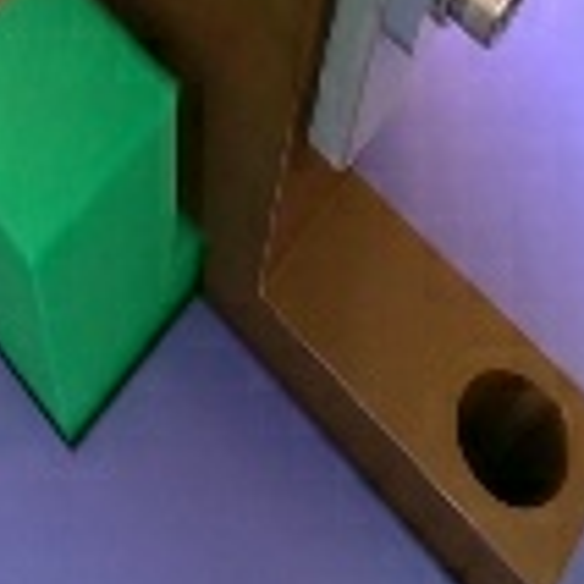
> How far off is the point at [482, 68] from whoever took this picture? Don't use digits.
two hundred six millimetres
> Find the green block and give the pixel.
[52, 195]
